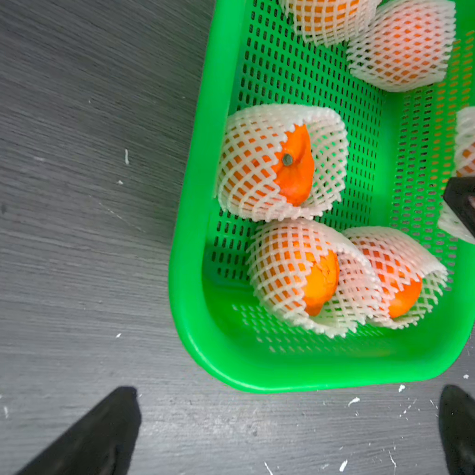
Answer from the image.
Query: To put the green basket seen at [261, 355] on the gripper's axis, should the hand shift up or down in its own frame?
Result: down
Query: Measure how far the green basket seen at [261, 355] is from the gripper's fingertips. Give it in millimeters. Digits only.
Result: 81
